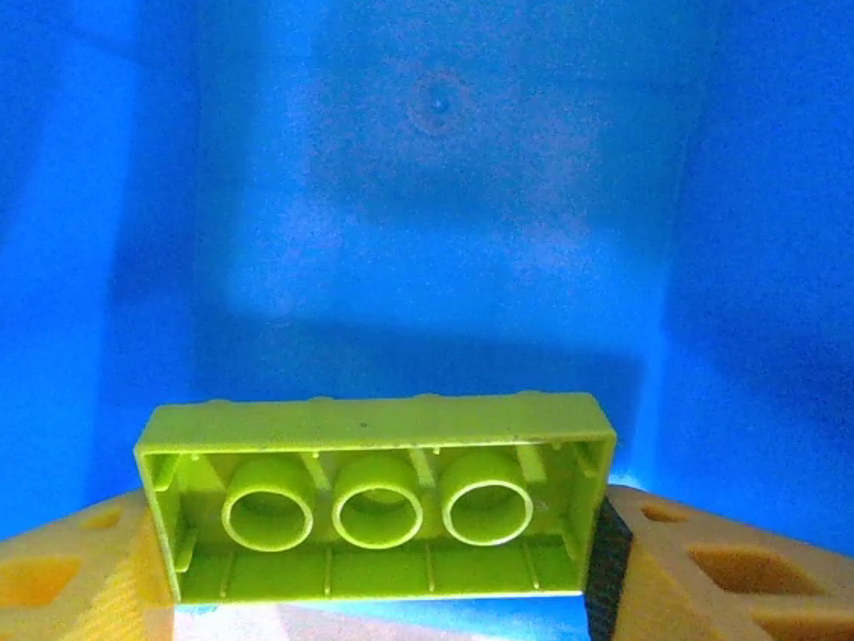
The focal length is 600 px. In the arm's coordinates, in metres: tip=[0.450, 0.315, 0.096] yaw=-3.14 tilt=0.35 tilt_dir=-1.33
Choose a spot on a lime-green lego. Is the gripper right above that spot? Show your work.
Lime-green lego: at (373, 499)
Where the gripper would land: (382, 523)
Offset right in the picture ~ -0.001 m
Offset up in the picture ~ 0.005 m
Picture right, in the arm's axes = (cos(yaw), sin(yaw)) = (cos(-3.14), sin(-3.14)) = (-1.000, -0.002)
Picture up, in the arm's axes = (-sin(yaw), cos(yaw)) = (0.002, -1.000)
Move = offset right * picture right + offset up * picture up = -0.001 * (-1.000, -0.002) + 0.005 * (0.002, -1.000) = (0.001, -0.005) m
Target = tip + move = (0.450, 0.315) + (0.001, -0.005) = (0.451, 0.310) m
Length of the move = sqrt(0.001**2 + (-0.005)**2) = 0.005 m
Lined up (within 0.02 m)? 0.005 < 0.02, so yes
